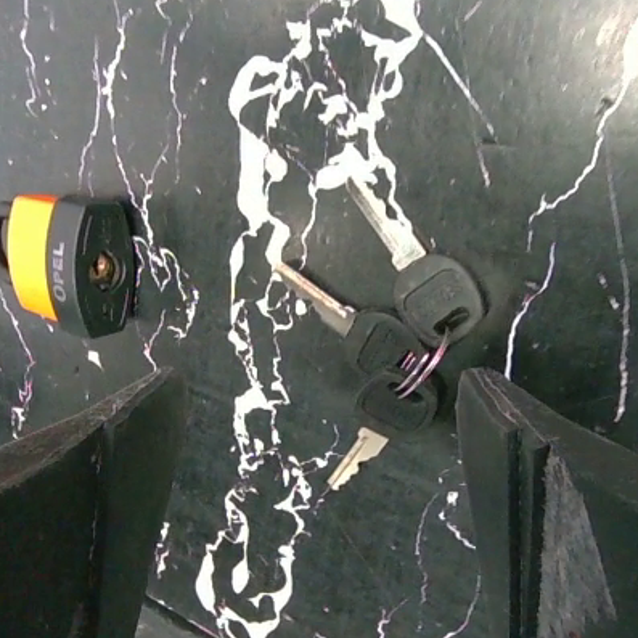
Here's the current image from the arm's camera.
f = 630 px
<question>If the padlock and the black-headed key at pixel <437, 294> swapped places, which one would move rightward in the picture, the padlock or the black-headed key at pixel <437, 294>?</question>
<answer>the padlock</answer>
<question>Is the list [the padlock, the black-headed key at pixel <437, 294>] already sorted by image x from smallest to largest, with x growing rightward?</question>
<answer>yes</answer>
